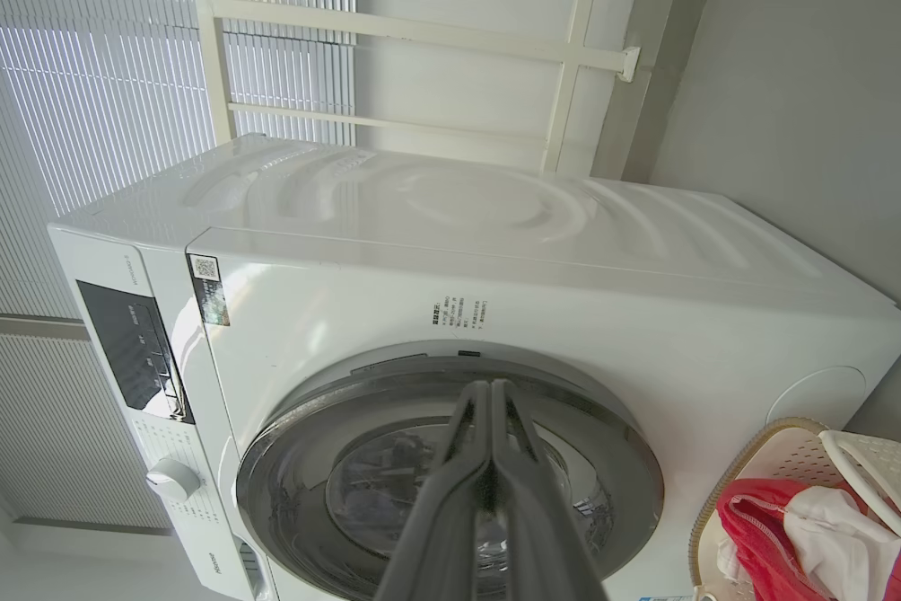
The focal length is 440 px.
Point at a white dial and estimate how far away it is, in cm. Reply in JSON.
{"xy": [172, 479], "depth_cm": 49.2}
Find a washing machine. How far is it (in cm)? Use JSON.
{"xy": [316, 281], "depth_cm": 37.1}
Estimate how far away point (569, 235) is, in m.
0.484
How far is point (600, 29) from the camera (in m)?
1.119
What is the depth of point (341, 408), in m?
0.404
